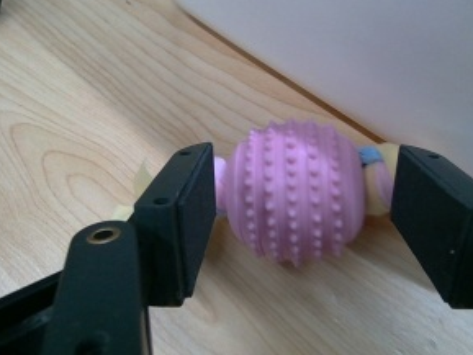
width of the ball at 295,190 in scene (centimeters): 5
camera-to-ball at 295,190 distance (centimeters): 12
